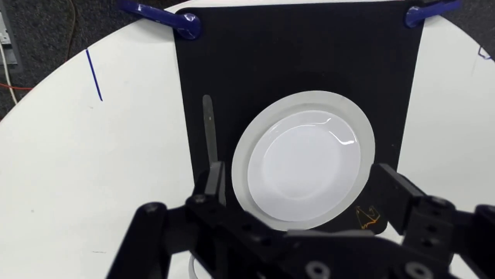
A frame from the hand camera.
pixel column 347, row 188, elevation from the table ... 24 millimeters
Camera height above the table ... 374 millimeters
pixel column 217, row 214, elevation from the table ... 287 millimeters
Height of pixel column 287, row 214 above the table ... 26 millimeters
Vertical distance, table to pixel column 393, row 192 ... 278 millimeters
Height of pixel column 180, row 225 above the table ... 282 millimeters
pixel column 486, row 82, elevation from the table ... 0 millimeters
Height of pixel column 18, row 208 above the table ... 0 millimeters
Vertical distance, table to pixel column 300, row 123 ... 17 millimeters
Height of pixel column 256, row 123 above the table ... 23 millimeters
